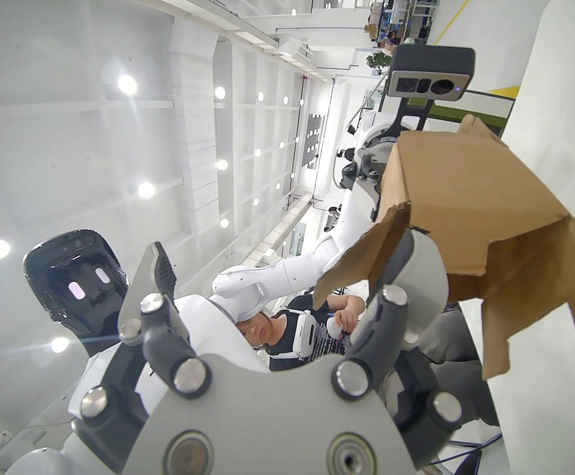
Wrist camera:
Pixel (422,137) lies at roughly 0.16 metres from the camera.
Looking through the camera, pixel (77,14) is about 2.49 metres away.
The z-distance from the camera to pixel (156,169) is 3.90 metres.
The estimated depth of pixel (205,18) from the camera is 3.54 metres.
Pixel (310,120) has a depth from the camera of 6.48 metres.
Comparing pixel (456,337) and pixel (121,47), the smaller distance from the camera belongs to pixel (456,337).
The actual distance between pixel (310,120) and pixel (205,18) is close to 3.71 metres.
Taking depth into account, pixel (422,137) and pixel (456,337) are 0.70 metres apart.
